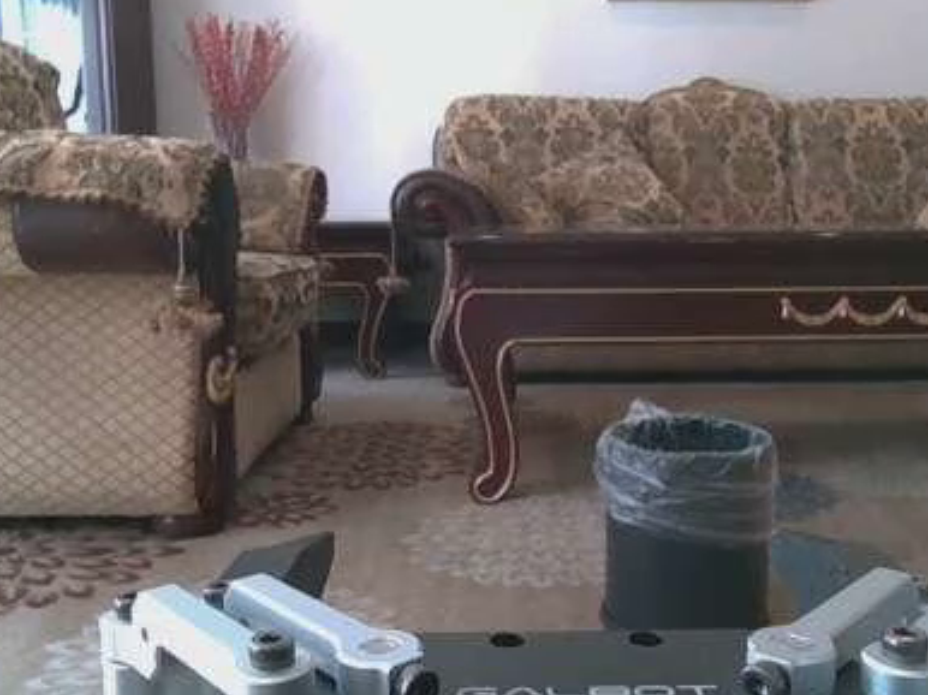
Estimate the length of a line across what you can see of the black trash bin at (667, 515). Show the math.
True span ~ 20.7 cm
Opposite edges: (607, 515), (772, 515)
Span in the image = 772 - 607 = 165 px
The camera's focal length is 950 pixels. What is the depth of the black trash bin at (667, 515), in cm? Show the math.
Depth = focal length * true span / span in the image = 950 * 20.7 / 165 = 119.2 cm
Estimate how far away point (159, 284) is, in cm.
150.9
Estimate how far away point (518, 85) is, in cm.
372.8
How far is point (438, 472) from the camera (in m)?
2.01
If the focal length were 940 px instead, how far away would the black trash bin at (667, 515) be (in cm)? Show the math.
Depth = focal length * true span / span in the image = 940 * 20.7 / 165 = 117.9 cm
